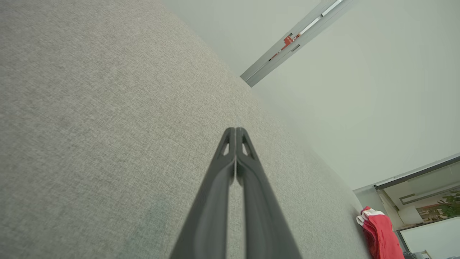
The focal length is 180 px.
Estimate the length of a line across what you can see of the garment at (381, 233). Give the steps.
True span ~ 6.9 cm
Edges: (366, 240), (392, 229)
Apparent span = sqrt((392 - 366)**2 + (240 - 229)**2) = 28 px
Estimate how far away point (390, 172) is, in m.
0.943
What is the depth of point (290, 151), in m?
0.374
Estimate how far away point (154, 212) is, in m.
0.141
